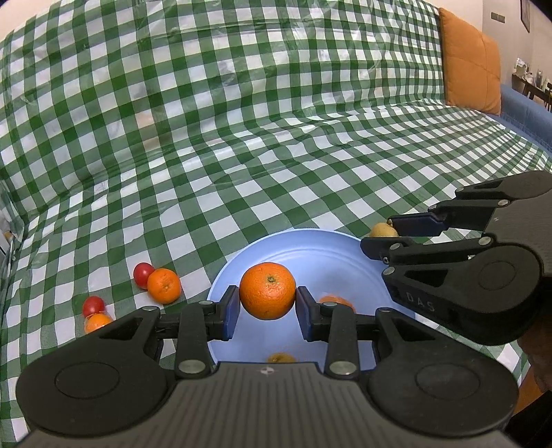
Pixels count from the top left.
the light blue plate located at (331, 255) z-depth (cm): 28
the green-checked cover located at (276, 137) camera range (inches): 19
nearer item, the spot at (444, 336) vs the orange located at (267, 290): spot at (444, 336)
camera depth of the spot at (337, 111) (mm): 592
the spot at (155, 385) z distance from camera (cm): 5
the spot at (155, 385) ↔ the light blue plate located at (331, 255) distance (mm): 255
